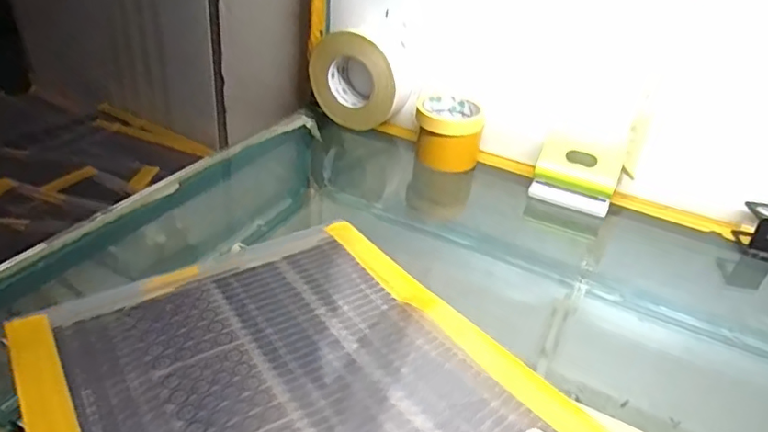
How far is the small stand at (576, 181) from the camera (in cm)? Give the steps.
Opposite edges: (537, 160), (618, 183)
Actual span ≈ 10.6 cm
Apparent span = √((618 − 537)² + (183 − 160)²) = 84 px
Focal length ≈ 550 px
Depth = focal length × actual span ÷ apparent span = 550 × 10.6 ÷ 84 = 69.4 cm
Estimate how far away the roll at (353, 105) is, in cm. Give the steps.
Opposite edges: (353, 32), (353, 130)
Actual span ≈ 14.3 cm
Apparent span = 130 − 32 = 98 px
Depth = focal length × actual span ÷ apparent span = 550 × 14.3 ÷ 98 = 80.3 cm
